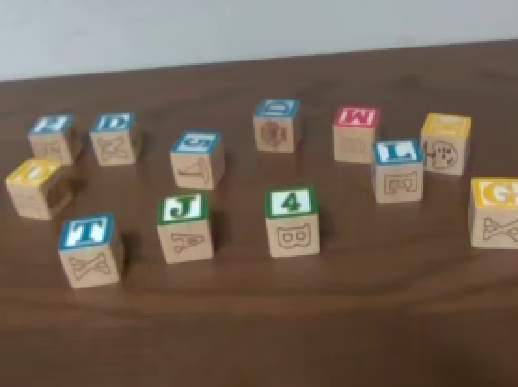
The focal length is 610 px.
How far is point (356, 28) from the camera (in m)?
0.598
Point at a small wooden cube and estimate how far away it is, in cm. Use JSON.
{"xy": [500, 205], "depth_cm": 33.8}
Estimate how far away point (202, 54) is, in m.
0.618
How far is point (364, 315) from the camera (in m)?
0.320
